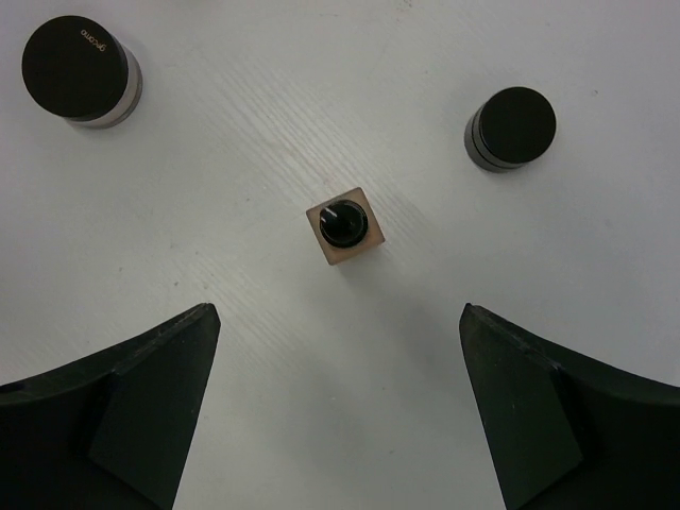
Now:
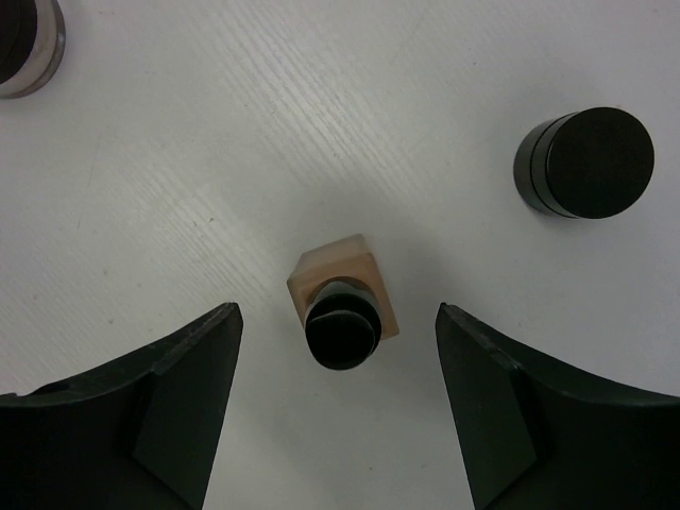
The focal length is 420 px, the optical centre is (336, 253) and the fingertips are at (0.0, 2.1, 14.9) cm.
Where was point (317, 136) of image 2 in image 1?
[319, 133]
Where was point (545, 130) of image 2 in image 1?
[478, 111]
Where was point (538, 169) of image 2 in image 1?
[476, 137]
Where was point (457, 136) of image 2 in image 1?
[419, 124]
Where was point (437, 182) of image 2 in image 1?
[409, 157]
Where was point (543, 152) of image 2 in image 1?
[477, 126]
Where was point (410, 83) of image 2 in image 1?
[382, 89]
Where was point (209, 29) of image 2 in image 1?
[240, 67]
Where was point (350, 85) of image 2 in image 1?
[340, 95]
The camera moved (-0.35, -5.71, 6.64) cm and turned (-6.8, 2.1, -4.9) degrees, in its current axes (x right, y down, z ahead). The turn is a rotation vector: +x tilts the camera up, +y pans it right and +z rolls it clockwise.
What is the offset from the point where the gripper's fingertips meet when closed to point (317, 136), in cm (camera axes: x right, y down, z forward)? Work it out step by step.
Same point in image 1: (319, 133)
Lens distortion: small
Without the rotation = (319, 133) rotated by (6.8, -2.1, 4.9) degrees = (315, 75)
Disparity in y = 75 - 136 = -61 px
Pixels from centre = 75 - 253 = -178 px
Depth = (focal length × move down - pixels from centre × move ahead) / disparity = (420 × (-5.71) - (-178) × 6.64) / (-61) = (-2398.2 - (-1181.92)) / (-61) = -1216.28 / (-61) = 19.9 cm
Right of the camera = (x - centre x) × depth / focal length = (317 - 336) × 19.9 / 420 = -0.9 cm
Down from the camera = (y - centre y) × depth / focal length = (136 - 253) × 19.9 / 420 = -5.5 cm
Offset = (right, down, depth) - fingertips = (-0.9, -5.5, 19.9) - (0.0, 2.1, 14.9) = (-0.9, -7.6, 5.0) cm
Would closing now pinch that exact spot? no
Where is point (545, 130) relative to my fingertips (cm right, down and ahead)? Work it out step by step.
Same point in image 1: (478, 111)
Lens distortion: small
Without the rotation = (478, 111) rotated by (6.8, -2.1, 4.9) degrees = (481, 68)
Disparity in x = 481 - 545 = -64 px
Pixels from centre = 481 - 336 = 145 px
Depth = (focal length × move right - pixels from centre × move ahead) / disparity = (420 × (-0.35) - 145 × 6.64) / (-64) = (-147 - 962.8) / (-64) = -1109.8 / (-64) = 17.3 cm
Right of the camera = (x - centre x) × depth / focal length = (545 - 336) × 17.3 / 420 = 8.6 cm
Down from the camera = (y - centre y) × depth / focal length = (130 - 253) × 17.3 / 420 = -5.1 cm
Offset = (right, down, depth) - fingertips = (8.6, -5.1, 17.3) - (0.0, 2.1, 14.9) = (8.6, -7.2, 2.4) cm
Would closing now pinch that exact spot? no
